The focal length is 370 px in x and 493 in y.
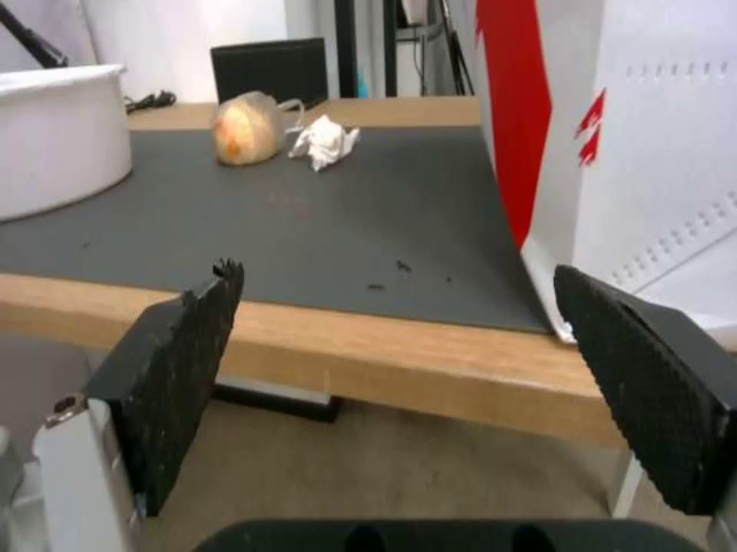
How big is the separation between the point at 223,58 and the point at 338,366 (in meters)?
0.71

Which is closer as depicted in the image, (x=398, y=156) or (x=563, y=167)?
(x=563, y=167)

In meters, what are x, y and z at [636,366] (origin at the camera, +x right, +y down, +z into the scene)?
(0.062, 0.016, 0.086)

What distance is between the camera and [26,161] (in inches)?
13.94

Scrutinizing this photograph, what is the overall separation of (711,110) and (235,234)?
29.5 cm

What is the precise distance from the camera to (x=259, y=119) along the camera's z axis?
45.2 centimetres

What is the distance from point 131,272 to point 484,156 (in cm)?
36.2

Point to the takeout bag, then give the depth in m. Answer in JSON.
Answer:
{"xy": [614, 146], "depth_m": 0.160}

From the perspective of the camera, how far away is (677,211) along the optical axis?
15.9cm

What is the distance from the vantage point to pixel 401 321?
0.22 meters

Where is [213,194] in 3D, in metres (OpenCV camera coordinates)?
(-0.160, -0.063, 0.382)

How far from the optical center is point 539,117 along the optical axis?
0.605 feet

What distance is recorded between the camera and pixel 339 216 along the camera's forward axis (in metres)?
0.33

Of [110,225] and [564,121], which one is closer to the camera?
[564,121]

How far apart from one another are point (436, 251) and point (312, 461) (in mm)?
917

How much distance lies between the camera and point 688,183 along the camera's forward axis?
0.15 meters

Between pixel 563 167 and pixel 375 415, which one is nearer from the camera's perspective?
pixel 563 167

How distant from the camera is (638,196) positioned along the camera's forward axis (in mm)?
162
